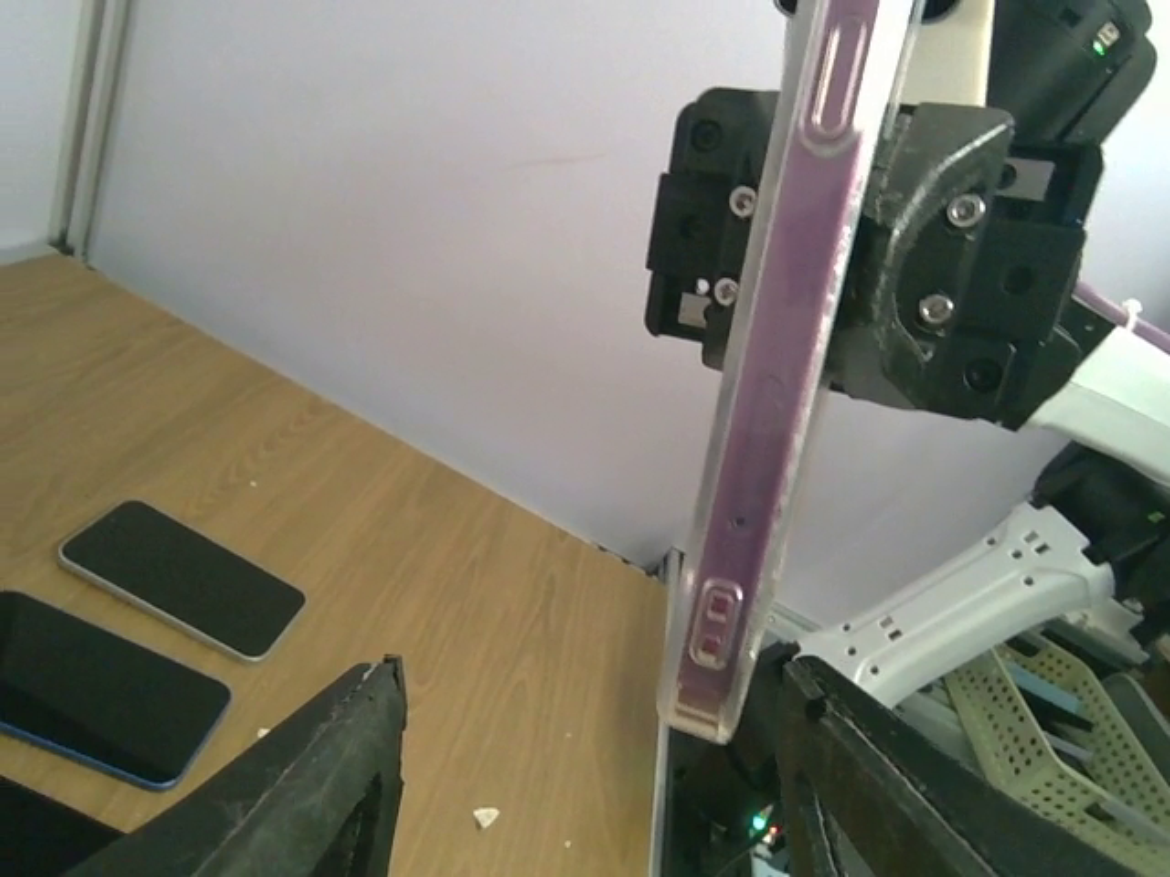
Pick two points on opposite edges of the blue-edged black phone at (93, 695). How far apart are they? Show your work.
Physical span ~ 7.0 cm
Endpoints: (67, 755), (119, 637)
Apparent span = sqrt((119 - 67)**2 + (755 - 637)**2) = 129 px
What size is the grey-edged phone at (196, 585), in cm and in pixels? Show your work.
Physical span ~ 14.7 cm
Endpoints: (87, 525), (282, 633)
Apparent span = sqrt((282 - 87)**2 + (633 - 525)**2) = 223 px
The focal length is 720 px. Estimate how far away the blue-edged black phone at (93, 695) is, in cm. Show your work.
Distance from the camera = focal length * physical span / apparent span = 720 * 7.0 / 129 = 39.1 cm
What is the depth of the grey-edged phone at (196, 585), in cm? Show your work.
Distance from the camera = focal length * physical span / apparent span = 720 * 14.7 / 223 = 47.5 cm
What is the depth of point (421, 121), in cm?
65.2
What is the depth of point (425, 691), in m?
0.513
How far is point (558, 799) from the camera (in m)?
0.498
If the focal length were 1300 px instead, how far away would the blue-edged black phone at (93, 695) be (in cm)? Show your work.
Distance from the camera = focal length * physical span / apparent span = 1300 * 7.0 / 129 = 70.5 cm
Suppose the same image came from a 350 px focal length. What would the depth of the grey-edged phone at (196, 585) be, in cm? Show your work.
Distance from the camera = focal length * physical span / apparent span = 350 * 14.7 / 223 = 23.1 cm
